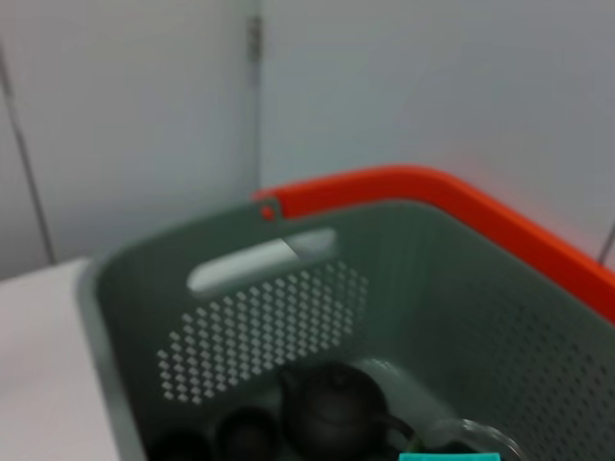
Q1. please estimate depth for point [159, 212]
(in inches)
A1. 27.7 inches

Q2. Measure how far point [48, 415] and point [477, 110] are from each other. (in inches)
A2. 15.3 inches

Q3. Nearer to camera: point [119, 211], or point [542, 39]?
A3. Point [542, 39]

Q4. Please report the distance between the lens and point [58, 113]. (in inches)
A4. 23.1 inches

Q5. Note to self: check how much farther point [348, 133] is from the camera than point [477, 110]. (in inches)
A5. 5.2 inches

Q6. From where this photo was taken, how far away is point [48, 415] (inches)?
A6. 17.8 inches

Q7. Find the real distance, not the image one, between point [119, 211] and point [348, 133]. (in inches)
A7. 12.1 inches

